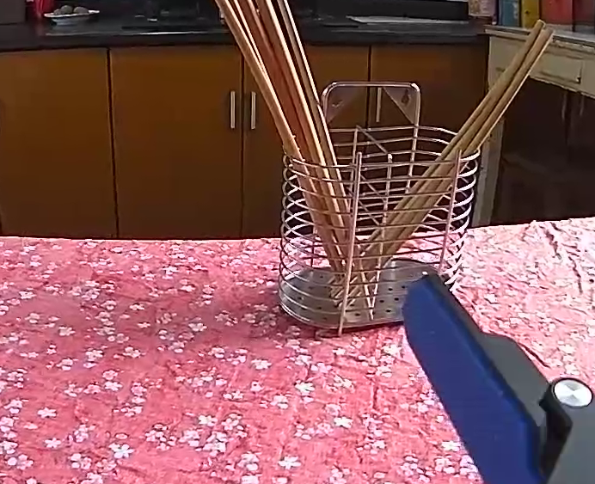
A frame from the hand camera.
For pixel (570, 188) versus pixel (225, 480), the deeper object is pixel (570, 188).
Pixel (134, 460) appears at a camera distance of 0.265 m.
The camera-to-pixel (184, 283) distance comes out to 0.441 m.
